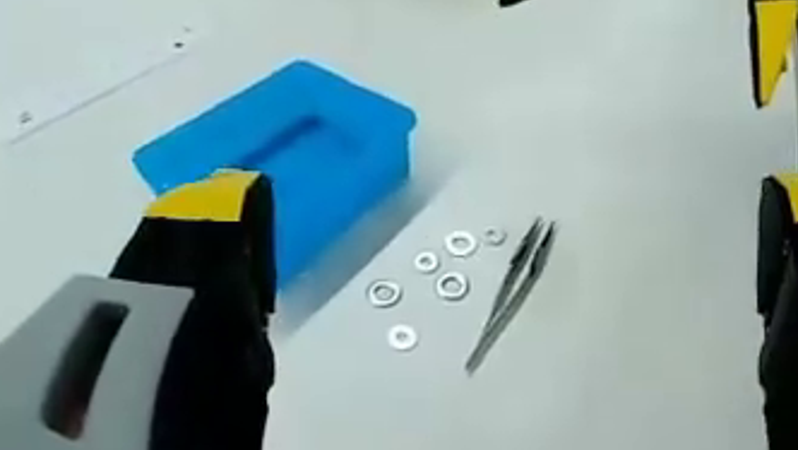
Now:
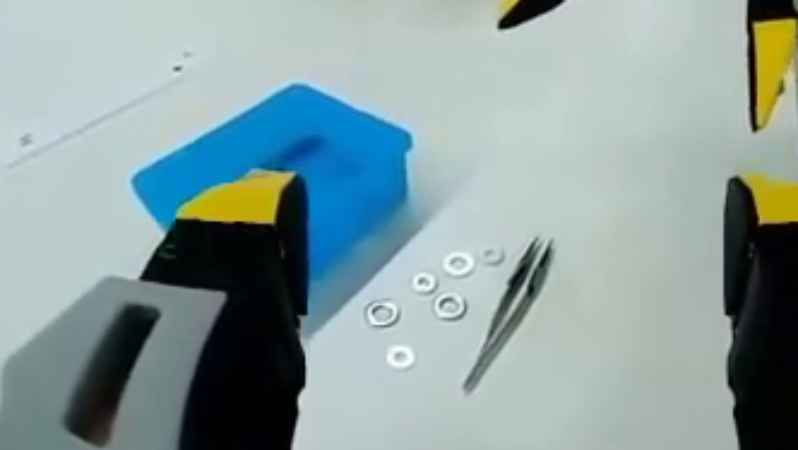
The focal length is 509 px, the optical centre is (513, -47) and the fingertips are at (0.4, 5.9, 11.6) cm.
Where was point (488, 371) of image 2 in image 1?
[490, 351]
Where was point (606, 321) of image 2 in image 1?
[608, 302]
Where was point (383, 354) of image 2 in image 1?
[385, 335]
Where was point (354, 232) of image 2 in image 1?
[355, 211]
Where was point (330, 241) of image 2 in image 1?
[331, 220]
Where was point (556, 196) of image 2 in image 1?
[556, 174]
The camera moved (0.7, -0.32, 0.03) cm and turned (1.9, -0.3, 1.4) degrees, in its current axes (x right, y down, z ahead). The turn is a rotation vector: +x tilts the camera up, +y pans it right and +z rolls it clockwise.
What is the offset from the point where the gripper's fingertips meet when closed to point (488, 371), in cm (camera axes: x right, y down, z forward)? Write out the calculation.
Same point in image 1: (490, 351)
Lens distortion: too large to triangulate
Depth ≈ 19.7 cm
Right of the camera ≈ -1.3 cm
Down from the camera ≈ 21.6 cm
Offset = (right, down, depth) - fingertips = (-1.3, 21.6, 19.7) - (0.4, 5.9, 11.6) = (-1.7, 15.7, 8.1) cm
Between the fingers? no
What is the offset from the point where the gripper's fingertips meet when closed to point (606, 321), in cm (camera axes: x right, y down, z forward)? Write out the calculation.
Same point in image 1: (608, 302)
Lens distortion: noticeable, but triangulation still works here
With the camera's turn undone = (608, 302) rotated by (-1.9, 0.3, -1.4) degrees = (622, 325)
Disparity in x = 622 - 606 = 16 px
Pixels from centre = 622 - 513 = 109 px
Depth = (focal length × move right - pixels from centre × move ahead) / disparity = (509 × 0.7 - 109 × 0.03) / 16 = (356.3 - 3.27) / 16 = 353.03 / 16 = 22.1 cm
Right of the camera ≈ 5.1 cm
Down from the camera ≈ 20.0 cm
Offset = (right, down, depth) - fingertips = (5.1, 20.0, 22.1) - (0.4, 5.9, 11.6) = (4.7, 14.1, 10.5) cm
Between the fingers? no
